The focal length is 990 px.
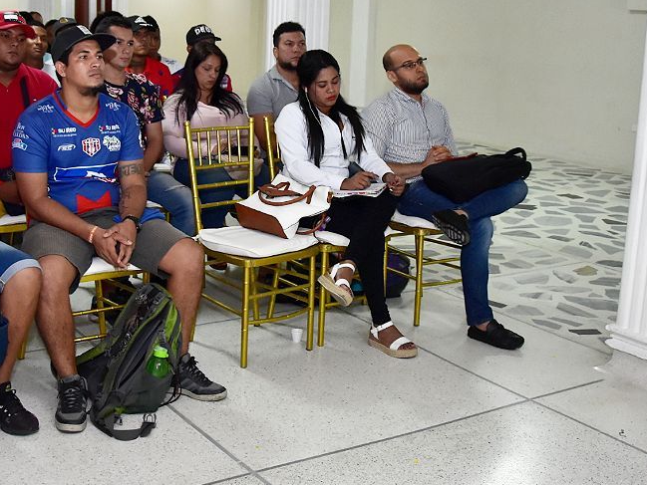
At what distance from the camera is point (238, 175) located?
186 inches

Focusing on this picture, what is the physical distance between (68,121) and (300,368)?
135 centimetres

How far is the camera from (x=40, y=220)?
3590 mm

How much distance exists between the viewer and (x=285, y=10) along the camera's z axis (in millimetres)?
5663

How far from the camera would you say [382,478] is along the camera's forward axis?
3.14 metres

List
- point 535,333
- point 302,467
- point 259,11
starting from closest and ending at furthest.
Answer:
point 302,467 → point 535,333 → point 259,11

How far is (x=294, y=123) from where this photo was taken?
4.43m

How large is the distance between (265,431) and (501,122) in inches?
313

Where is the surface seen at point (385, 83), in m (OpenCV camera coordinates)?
(0.75, -1.94, 12.03)

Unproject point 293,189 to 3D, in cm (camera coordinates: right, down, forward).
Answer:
(-13, -23, 422)

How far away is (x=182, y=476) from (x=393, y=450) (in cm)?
71

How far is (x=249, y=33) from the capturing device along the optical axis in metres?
15.0

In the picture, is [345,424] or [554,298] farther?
[554,298]

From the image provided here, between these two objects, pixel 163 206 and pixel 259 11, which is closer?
pixel 163 206

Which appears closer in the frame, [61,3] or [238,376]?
[238,376]

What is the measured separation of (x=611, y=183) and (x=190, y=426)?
249 inches

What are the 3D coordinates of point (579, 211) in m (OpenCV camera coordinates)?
(1.92, -0.24, 7.53)

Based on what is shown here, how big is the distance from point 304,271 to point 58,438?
1.87m

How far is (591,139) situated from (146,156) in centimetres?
632

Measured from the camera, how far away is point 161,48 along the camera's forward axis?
16195 mm

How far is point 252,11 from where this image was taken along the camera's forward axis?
48.8 feet

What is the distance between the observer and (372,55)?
1216cm

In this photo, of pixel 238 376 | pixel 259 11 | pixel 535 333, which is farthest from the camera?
pixel 259 11
